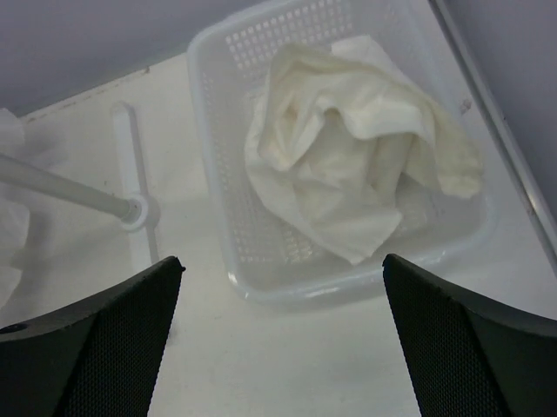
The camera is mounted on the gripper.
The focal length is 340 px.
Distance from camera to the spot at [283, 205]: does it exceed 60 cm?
No.

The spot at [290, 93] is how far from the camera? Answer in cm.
About 35.2 cm.

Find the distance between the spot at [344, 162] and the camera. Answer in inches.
About 14.2 in.

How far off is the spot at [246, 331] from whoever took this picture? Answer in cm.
About 43.4 cm.

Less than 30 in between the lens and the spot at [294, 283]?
Yes.

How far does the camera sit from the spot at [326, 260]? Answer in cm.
About 42.6 cm.

